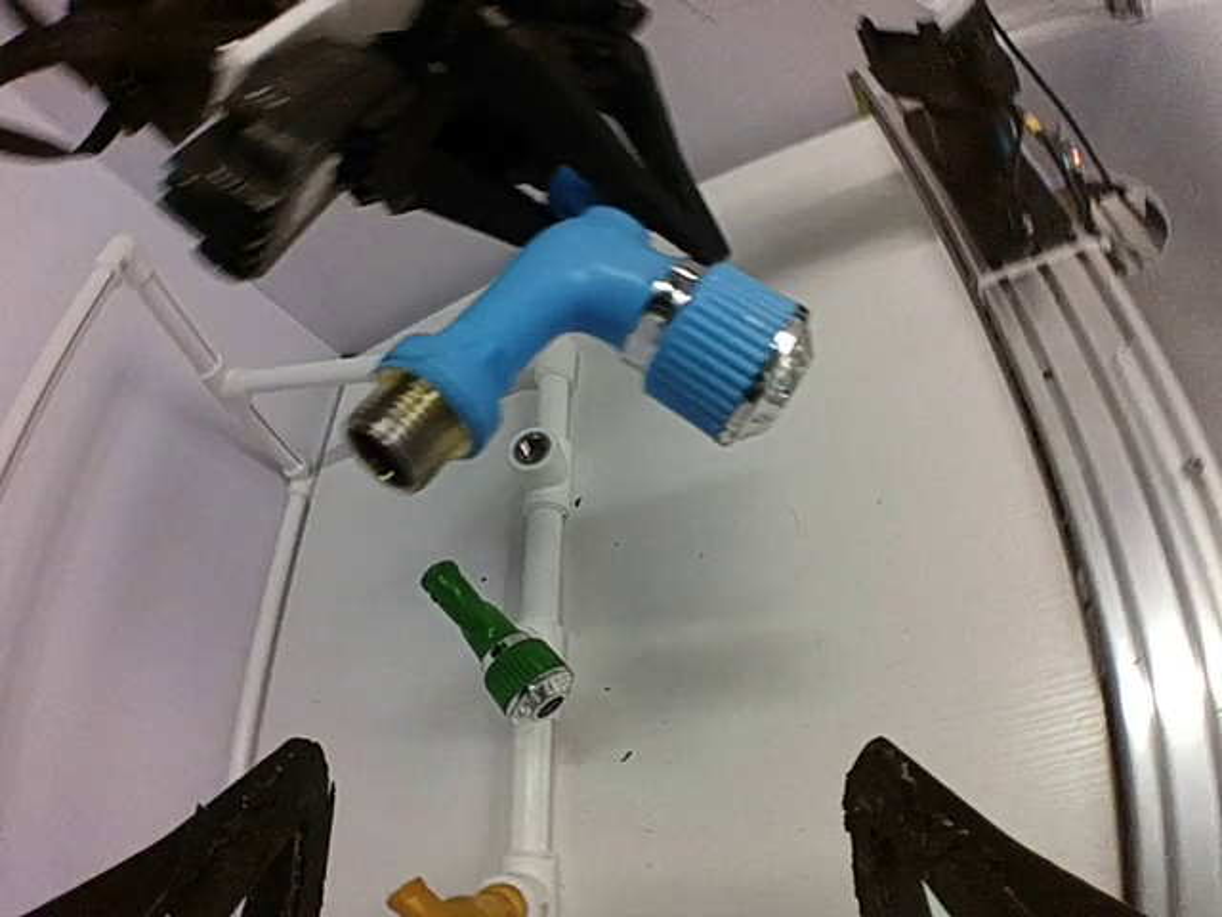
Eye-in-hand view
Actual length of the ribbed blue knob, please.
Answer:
3.5 cm
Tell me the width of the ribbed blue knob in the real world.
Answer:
2.3 cm
